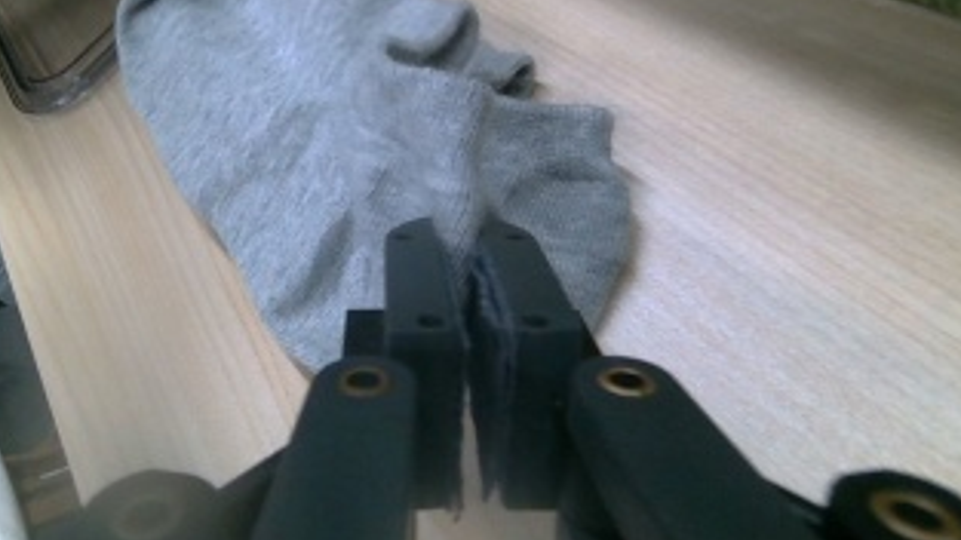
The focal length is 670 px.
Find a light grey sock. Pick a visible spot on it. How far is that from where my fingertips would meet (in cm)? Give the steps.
Where the fingertips would meet: pixel (447, 269), depth ≈ 11.2 cm
Light grey sock: pixel (345, 124), depth ≈ 14.7 cm
Ahead = object depth - fingertip depth = 14.7 - 11.2 = 3.5 cm
Right of the fingertips ≈ -2.0 cm
Down from the fingertips ≈ -3.0 cm
Total distance = √(ahead² + right² + down²) = √(3.5² + (-2.0)² + (-3.0)²) = 5.0 cm
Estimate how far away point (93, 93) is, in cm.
24.1
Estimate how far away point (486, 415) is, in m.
0.084
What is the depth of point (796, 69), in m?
0.130
